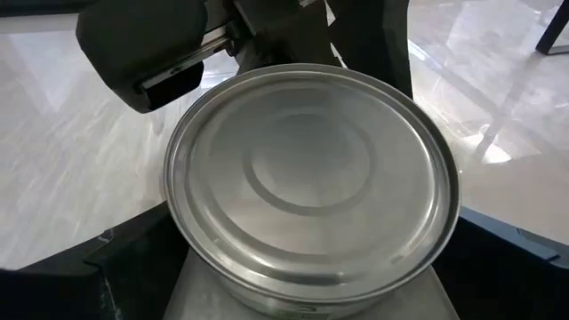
Compute the depth of the tin near (311,179) in camera coordinates. [inches] Number only.
Answer: 3.5
Which one is closer to the lens, the surface at (154,24) or the surface at (278,244), in this image?
Answer: surface at (278,244)
Of the surface at (109,71) and the surface at (347,262), is the latter farther from the camera?
Answer: Nope
What depth would a depth sensor at the camera report for the surface at (32,261) in inches? Number only.
Answer: 4.6
Which is the far one, the surface at (205,190) or the surface at (142,187)?
Answer: surface at (142,187)
distance the tin near (311,179) and the surface at (32,261)
[inches] Number only.
Answer: 4.7
